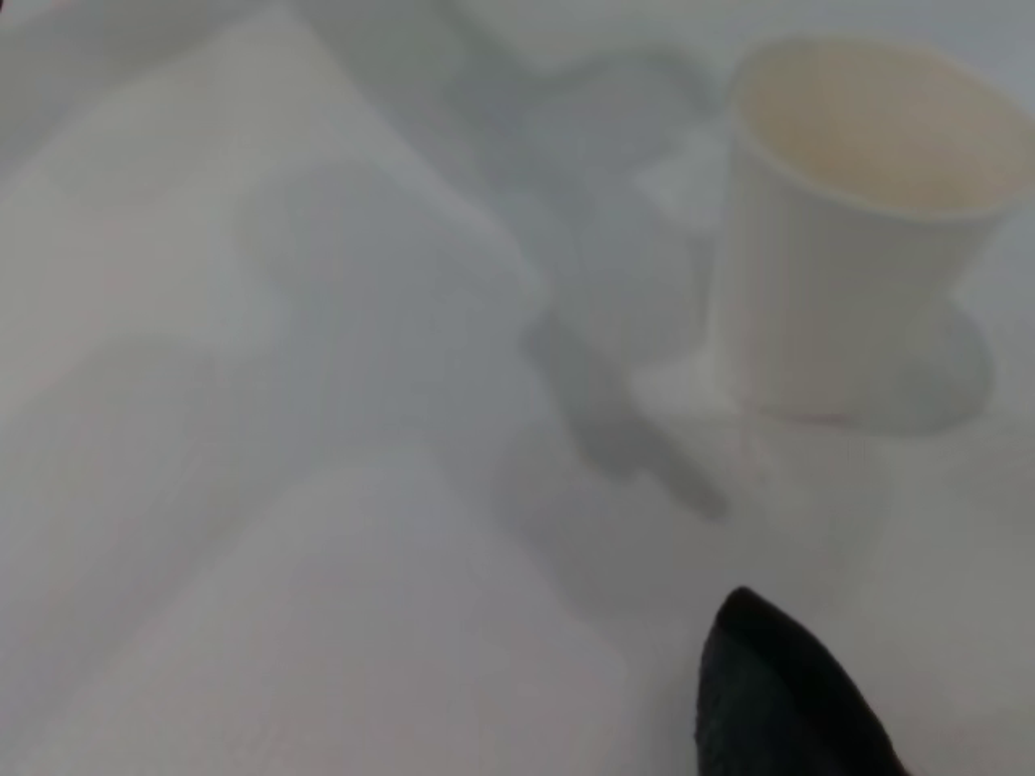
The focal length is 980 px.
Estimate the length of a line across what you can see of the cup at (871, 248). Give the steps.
Physical size ≈ 10.0 cm
Opposite edges: (855, 426), (891, 46)
Apparent size = √((891 - 855)² + (426 - 46)²) = 382 px
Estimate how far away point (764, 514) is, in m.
0.254
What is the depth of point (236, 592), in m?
0.231
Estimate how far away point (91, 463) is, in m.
0.250
